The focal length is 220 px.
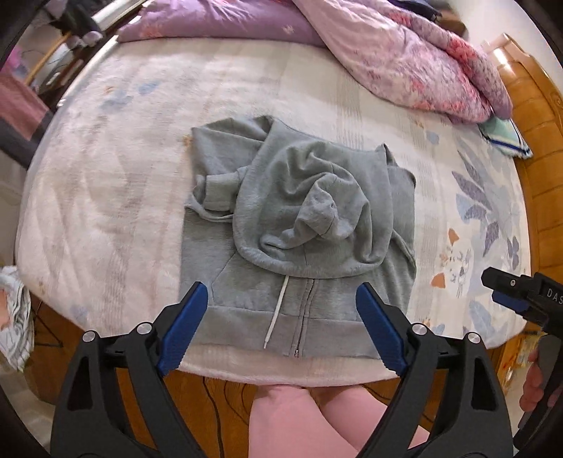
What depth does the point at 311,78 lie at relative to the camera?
0.471 meters

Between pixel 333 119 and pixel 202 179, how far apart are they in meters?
0.321

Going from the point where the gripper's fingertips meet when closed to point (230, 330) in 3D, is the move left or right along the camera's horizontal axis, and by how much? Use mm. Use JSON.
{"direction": "left", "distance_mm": 83}

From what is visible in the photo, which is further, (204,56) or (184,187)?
(204,56)

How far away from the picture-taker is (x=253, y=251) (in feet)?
1.112

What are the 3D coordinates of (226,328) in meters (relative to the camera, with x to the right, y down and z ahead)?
(-0.089, 0.163, 0.314)

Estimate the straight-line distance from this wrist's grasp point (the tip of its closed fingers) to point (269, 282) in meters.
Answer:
0.215

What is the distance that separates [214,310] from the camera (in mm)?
315

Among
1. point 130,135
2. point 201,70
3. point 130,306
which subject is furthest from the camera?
point 201,70

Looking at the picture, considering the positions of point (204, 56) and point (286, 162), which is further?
point (204, 56)

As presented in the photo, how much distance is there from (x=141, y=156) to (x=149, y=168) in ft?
0.127

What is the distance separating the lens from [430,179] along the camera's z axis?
454mm

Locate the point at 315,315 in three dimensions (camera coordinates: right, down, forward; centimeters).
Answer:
(5.7, 14.7, 33.7)

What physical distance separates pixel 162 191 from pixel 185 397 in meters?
0.997

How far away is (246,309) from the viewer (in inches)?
12.70

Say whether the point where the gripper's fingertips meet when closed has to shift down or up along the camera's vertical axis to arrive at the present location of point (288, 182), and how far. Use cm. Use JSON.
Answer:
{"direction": "up", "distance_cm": 10.9}

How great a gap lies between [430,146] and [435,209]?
0.678 feet

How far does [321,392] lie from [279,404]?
124 mm

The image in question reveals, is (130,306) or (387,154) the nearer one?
(130,306)

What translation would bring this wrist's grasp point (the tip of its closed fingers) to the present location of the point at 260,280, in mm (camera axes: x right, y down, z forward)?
(-34, 50, 207)

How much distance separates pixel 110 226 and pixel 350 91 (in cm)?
65.6

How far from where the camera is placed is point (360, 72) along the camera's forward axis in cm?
47.4

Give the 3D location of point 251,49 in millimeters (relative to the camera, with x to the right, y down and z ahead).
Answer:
(-88, -519, 471)

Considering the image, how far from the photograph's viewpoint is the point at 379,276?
1.212ft

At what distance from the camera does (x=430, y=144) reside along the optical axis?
1.598ft

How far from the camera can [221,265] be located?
13.24 inches

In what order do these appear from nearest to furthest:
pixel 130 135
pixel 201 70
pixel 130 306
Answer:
pixel 130 306 → pixel 130 135 → pixel 201 70
